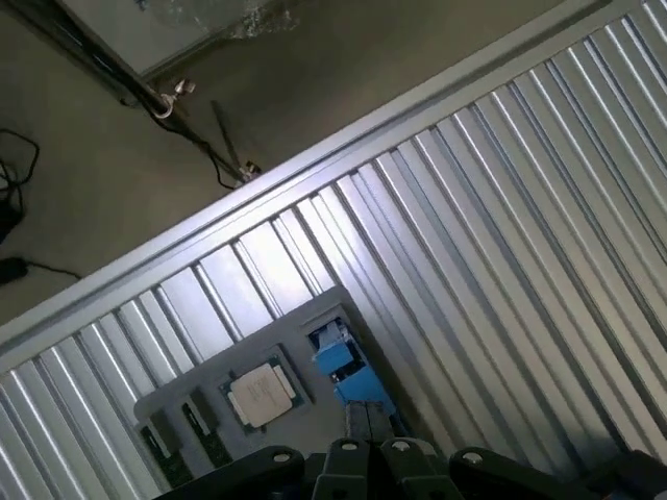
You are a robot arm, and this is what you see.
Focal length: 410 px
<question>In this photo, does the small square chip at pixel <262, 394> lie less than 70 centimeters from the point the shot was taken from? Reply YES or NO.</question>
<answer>YES</answer>
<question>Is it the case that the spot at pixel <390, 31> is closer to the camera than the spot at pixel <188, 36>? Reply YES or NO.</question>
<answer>NO</answer>
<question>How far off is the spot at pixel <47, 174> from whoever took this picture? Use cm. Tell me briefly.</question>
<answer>Maybe 120.2 centimeters.</answer>
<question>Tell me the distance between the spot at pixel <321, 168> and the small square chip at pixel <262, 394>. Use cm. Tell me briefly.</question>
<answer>Best guess: 19.7 centimeters.</answer>
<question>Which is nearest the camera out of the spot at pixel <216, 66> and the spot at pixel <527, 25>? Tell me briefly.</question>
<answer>The spot at pixel <527, 25>, it seems.</answer>
